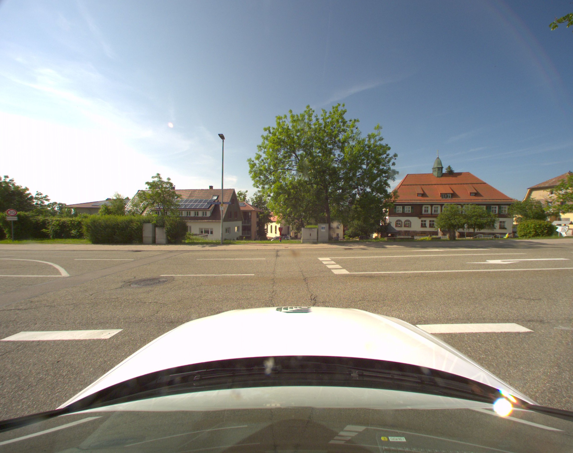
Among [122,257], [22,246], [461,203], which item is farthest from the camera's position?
[461,203]

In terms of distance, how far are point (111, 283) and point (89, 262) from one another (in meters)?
5.36

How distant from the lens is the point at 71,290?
5.30m

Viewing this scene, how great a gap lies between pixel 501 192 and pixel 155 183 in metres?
71.4

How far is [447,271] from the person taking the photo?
6905 mm

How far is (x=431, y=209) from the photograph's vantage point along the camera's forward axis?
179 feet

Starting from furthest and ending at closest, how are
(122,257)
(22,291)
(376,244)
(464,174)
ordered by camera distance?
(464,174) → (376,244) → (122,257) → (22,291)

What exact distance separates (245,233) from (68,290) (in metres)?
64.3

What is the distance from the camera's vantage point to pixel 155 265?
8268mm

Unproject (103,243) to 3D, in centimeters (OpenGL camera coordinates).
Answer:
(-1454, -138, -1667)

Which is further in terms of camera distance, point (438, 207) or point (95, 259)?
point (438, 207)

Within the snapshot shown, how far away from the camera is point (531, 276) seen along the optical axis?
6.26m

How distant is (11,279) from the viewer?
6.47 metres

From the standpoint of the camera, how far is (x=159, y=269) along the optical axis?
768 centimetres

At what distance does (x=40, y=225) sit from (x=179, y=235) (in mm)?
21118

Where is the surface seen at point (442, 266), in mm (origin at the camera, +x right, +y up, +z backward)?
(5472, -1457, -7699)

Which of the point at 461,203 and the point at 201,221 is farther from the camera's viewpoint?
the point at 461,203

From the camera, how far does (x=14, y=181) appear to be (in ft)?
92.8

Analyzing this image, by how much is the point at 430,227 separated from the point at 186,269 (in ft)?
201

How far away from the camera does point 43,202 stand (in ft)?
100

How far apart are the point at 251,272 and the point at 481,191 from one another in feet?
223

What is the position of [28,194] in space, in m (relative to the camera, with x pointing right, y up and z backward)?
(-37.39, 4.25, -30.60)

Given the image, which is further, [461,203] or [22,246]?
[461,203]
